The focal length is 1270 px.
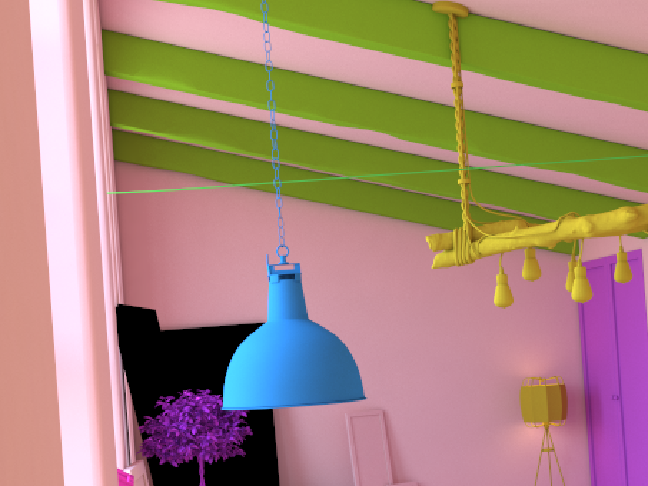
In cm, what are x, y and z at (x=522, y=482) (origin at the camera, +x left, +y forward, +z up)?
(-197, 1246, -238)

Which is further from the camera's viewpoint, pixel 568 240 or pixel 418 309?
pixel 418 309

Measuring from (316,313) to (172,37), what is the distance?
176 inches

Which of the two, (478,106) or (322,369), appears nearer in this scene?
(322,369)

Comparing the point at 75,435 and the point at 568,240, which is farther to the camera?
the point at 568,240

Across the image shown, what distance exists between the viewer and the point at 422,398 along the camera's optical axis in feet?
40.7

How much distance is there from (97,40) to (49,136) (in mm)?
4538

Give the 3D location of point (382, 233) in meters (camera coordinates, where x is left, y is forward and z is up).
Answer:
(-0.57, 12.49, 0.09)

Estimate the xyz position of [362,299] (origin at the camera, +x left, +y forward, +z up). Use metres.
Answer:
(-0.38, 12.40, -0.56)

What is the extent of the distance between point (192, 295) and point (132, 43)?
4.02 m

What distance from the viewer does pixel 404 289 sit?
1247 cm

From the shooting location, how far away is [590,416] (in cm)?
1255

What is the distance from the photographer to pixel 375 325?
1239 cm

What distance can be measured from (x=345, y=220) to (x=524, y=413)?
101 inches

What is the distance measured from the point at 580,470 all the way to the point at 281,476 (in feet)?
9.86

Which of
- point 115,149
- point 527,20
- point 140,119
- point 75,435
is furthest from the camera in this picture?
point 115,149

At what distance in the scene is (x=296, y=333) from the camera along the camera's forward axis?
4.43 metres

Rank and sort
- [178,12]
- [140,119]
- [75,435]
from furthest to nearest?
[140,119], [178,12], [75,435]

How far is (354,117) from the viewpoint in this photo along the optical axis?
8.76 m

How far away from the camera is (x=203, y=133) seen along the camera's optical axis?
10.4 m

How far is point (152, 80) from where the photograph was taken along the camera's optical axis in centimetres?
861

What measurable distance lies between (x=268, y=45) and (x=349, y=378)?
4.17 m

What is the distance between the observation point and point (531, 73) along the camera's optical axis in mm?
6867
